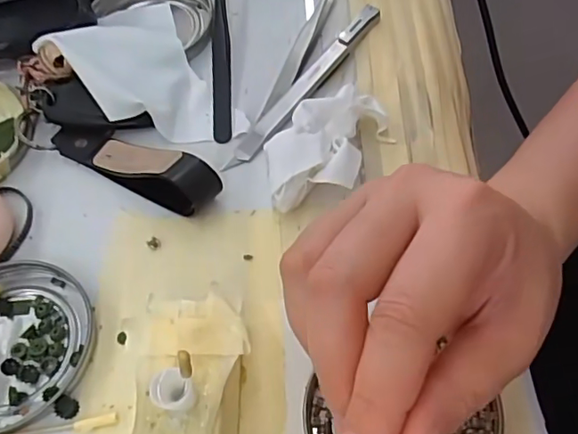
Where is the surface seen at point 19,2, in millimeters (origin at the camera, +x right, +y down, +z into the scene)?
(-166, -133, 362)

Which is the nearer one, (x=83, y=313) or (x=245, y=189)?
(x=83, y=313)

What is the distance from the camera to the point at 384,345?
13.9 centimetres

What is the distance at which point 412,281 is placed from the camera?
0.464 ft

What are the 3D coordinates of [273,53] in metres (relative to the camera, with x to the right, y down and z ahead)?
(-0.007, -0.099, 0.337)

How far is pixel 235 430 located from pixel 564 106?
10.45 inches

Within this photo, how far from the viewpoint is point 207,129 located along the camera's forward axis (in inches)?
12.28

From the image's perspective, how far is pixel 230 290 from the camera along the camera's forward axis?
260 mm

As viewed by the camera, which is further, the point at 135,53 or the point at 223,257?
the point at 135,53

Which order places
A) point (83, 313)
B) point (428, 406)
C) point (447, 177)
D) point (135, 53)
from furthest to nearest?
1. point (135, 53)
2. point (83, 313)
3. point (447, 177)
4. point (428, 406)

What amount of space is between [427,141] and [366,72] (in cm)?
5.9

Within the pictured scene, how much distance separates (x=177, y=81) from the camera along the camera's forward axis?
0.326 metres

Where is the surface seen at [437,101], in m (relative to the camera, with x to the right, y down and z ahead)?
(0.086, -0.066, 0.303)

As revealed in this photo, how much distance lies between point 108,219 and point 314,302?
0.567ft

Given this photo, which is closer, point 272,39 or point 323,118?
point 323,118

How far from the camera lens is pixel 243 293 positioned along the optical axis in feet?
0.848

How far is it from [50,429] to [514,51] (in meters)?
1.635

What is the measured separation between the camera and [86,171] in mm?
304

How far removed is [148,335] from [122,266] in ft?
0.210

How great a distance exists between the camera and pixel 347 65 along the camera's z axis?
32.2 centimetres

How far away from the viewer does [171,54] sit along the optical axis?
33.2 cm

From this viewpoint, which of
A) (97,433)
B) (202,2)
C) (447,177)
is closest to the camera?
(447,177)

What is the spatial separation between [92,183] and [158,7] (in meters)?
0.129
